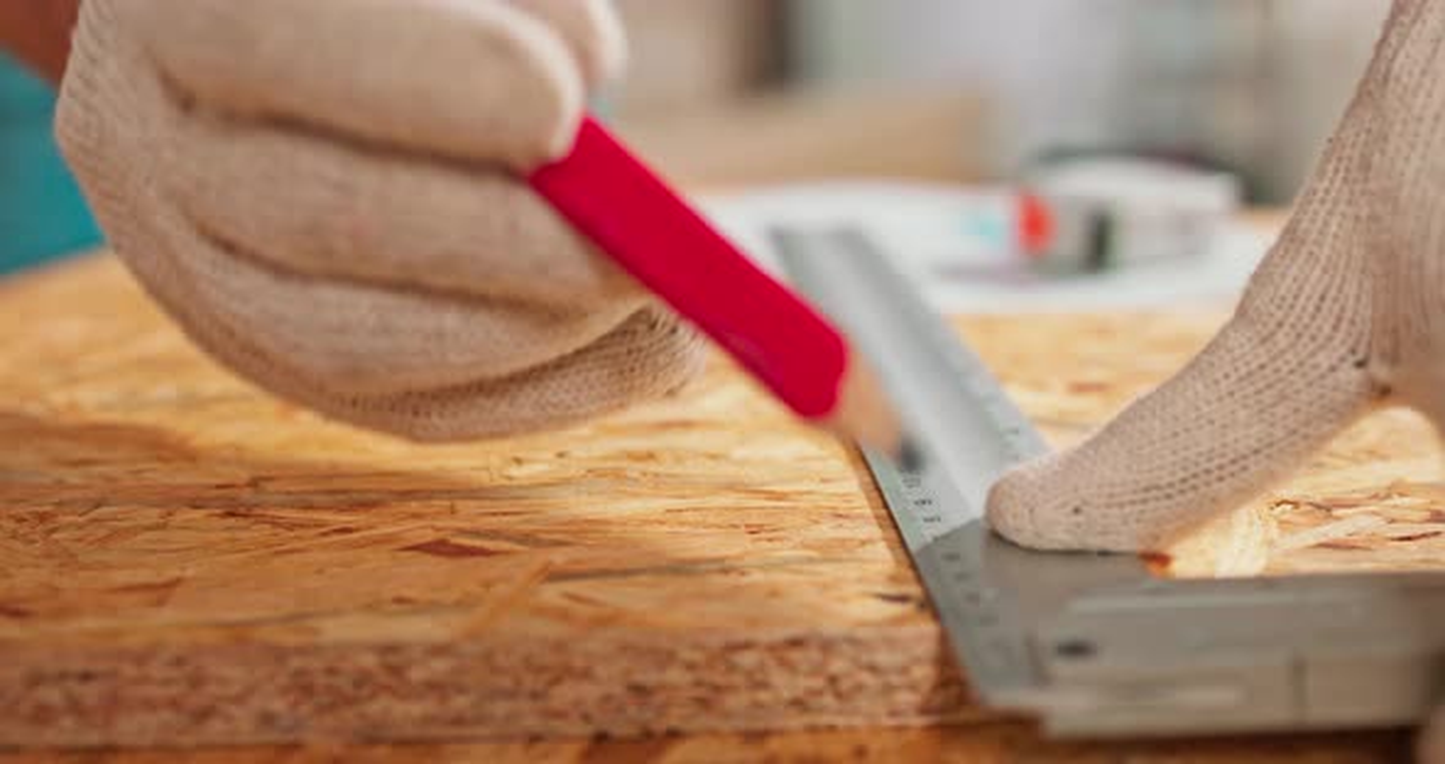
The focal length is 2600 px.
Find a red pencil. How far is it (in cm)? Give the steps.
Position in the image: (716, 285)
Endpoints: (564, 157), (897, 441)
Size in pixels = √((897 − 564)² + (441 − 157)²) = 438 px
Physical size ≈ 6.8 cm
Distance from the camera = focal length × physical size ÷ size in pixels = 2600 × 6.8 ÷ 438 = 40.4 cm
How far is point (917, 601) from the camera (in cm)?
42.5
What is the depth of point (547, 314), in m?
0.429
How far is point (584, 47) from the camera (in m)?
0.411
